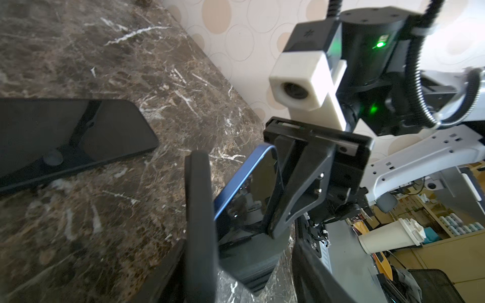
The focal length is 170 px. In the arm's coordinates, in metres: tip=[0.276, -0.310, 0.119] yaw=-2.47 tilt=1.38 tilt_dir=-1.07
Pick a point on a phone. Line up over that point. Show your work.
Phone: pixel (61, 137)
Going straight down, the gripper lands at: (151, 291)
Gap right in the image ≈ -0.124 m
Gap up in the image ≈ 0.087 m
Image right, in the arm's axes = (cos(yaw), sin(yaw)) = (cos(-2.47), sin(-2.47)) = (-0.783, -0.622)
Image up, in the arm's axes = (-sin(yaw), cos(yaw)) = (0.622, -0.783)
Move = gap right · image right + gap up · image up = -0.124 · (-0.783, -0.622) + 0.087 · (0.622, -0.783) = (0.151, 0.009) m
Target = tip + move = (0.276, -0.310) + (0.151, 0.009) = (0.427, -0.301) m
Length of the move = √(0.151² + 0.009²) = 0.151 m
Lined up before the move (within 0.02 m)? 0.151 ≥ 0.02, so no
